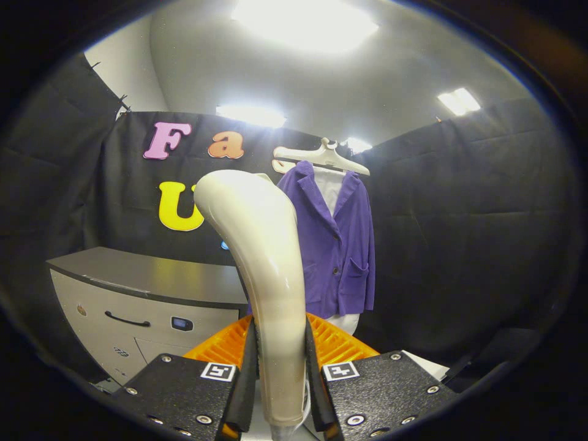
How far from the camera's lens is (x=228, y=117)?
1.129 meters

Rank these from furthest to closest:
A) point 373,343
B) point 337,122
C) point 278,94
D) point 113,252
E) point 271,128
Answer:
1. point 337,122
2. point 278,94
3. point 271,128
4. point 373,343
5. point 113,252

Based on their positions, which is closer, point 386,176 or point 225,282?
point 225,282

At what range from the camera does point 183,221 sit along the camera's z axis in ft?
3.081

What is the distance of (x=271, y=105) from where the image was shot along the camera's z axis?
240.8cm

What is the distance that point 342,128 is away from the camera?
2956mm

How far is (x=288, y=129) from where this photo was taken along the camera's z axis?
1304mm

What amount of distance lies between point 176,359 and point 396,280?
1103mm

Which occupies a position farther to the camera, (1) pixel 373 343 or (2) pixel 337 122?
(2) pixel 337 122

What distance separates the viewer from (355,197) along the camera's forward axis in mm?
674

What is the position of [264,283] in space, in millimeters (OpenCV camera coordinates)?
(-16, 41, 107)

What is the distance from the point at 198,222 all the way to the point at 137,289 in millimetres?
746

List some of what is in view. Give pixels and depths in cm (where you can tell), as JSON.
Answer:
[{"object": "white hanger", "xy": [323, 156]}, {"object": "orange ribbed crate", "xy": [335, 343], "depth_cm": 8.7}, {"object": "cream-white garment steamer", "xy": [262, 245], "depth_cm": 10.9}, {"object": "purple jacket", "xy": [339, 245], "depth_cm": 62.6}, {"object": "grey cabinet", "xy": [146, 287], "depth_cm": 29.5}]

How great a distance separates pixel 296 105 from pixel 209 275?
2.827m

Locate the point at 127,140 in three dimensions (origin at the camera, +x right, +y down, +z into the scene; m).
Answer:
(-0.971, -0.568, 0.784)

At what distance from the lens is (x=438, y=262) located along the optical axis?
733 millimetres

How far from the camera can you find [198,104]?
219.3cm

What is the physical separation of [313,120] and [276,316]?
3307mm
